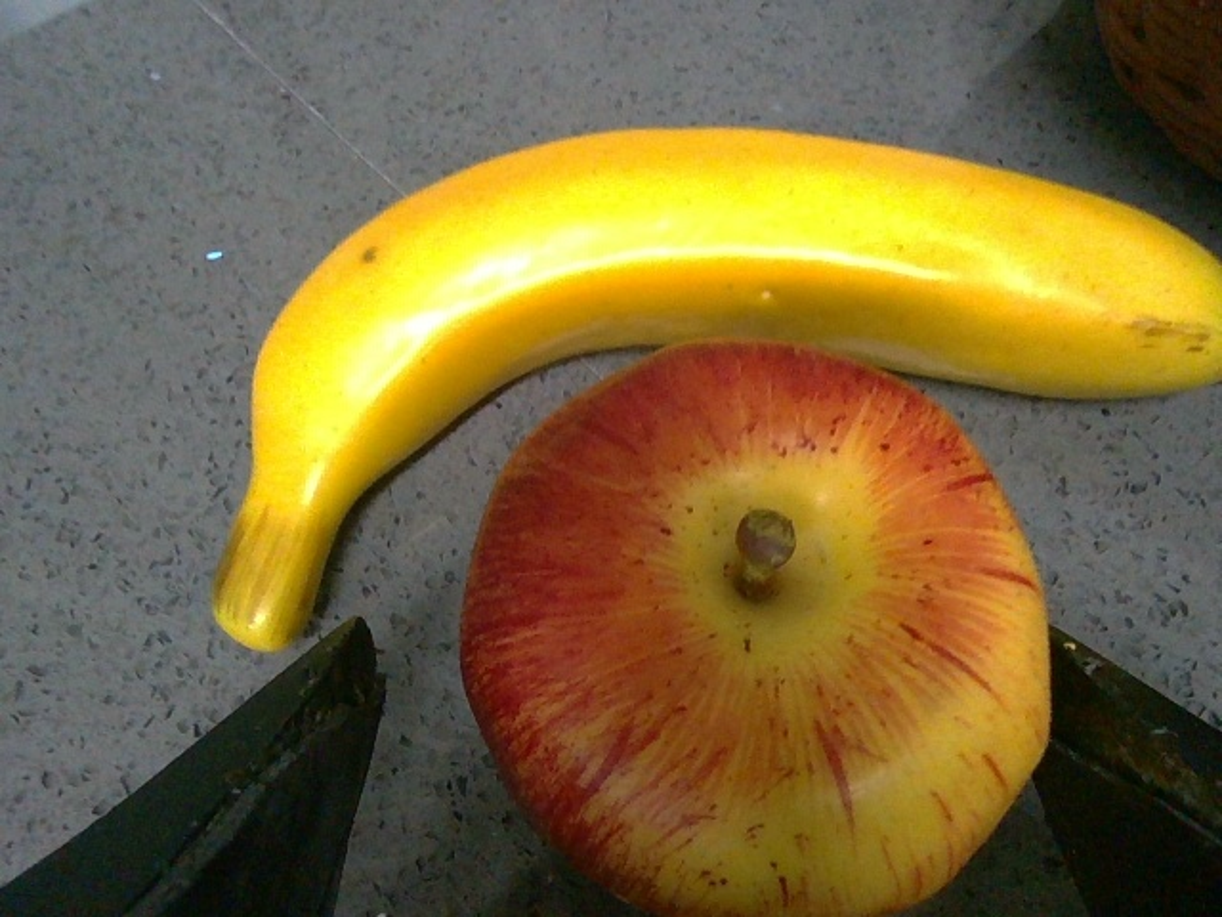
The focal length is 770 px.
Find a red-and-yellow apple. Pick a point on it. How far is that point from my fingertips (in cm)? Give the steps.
Where the fingertips would meet: at (677, 630), depth ≈ 10.2 cm
Red-and-yellow apple: at (764, 652), depth ≈ 7.4 cm
Forward = object depth - fingertip depth = 7.4 - 10.2 = -2.8 cm
Right of the fingertips ≈ 0.6 cm
Down from the fingertips ≈ -0.4 cm
Total distance = √(forward² + right² + down²) = √((-2.8)² + 0.6² + (-0.4)²) = 2.9 cm
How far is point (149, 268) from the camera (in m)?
0.189
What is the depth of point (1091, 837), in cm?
7.9
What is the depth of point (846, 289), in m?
0.134
